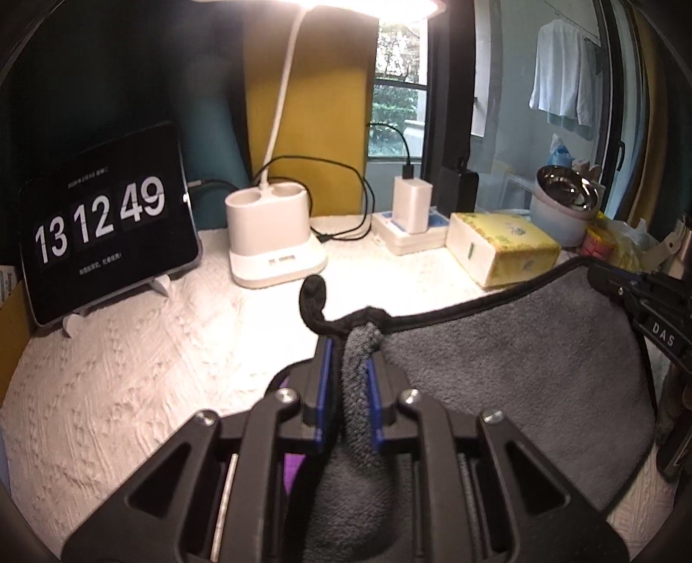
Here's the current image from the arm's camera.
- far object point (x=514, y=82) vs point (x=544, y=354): point (x=514, y=82)
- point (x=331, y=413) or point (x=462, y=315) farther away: point (x=462, y=315)
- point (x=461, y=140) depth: 418 mm
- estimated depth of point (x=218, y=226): 331 mm
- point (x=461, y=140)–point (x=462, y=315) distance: 425 mm
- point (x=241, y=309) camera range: 225 mm
